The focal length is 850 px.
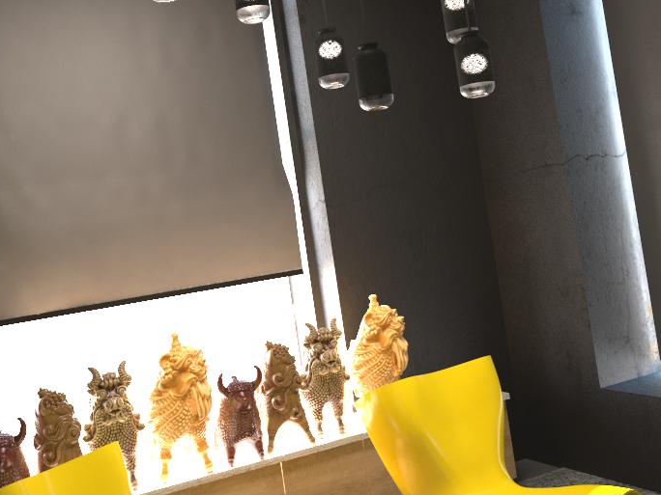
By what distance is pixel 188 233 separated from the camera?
179 inches

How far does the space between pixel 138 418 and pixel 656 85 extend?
124 inches

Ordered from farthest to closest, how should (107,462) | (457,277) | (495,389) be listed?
(457,277) > (495,389) > (107,462)

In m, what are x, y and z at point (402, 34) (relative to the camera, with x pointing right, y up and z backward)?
(0.43, 1.26, -5.03)

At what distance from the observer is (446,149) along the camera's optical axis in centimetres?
515

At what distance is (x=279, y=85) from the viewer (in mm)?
4894

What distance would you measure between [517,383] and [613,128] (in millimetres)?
1605

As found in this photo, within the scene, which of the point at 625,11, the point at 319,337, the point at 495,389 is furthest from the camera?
the point at 625,11

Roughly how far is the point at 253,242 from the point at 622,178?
2.09 metres

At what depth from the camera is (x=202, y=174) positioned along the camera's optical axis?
15.2ft

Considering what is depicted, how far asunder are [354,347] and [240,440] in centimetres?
76

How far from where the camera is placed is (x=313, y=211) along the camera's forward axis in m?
4.86

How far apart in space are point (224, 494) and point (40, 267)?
4.61 feet

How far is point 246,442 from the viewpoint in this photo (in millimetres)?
4041

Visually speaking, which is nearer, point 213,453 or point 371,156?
point 213,453

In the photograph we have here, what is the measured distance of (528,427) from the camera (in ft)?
17.3

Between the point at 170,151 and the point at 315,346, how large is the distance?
1.31 metres

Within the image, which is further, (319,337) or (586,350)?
(586,350)

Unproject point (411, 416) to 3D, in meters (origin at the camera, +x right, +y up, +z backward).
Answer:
(0.33, -0.69, -3.61)

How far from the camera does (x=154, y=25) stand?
4508 millimetres

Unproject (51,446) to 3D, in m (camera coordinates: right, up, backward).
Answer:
(-1.17, -0.83, -3.57)

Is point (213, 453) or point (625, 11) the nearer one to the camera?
point (213, 453)

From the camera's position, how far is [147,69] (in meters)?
4.48
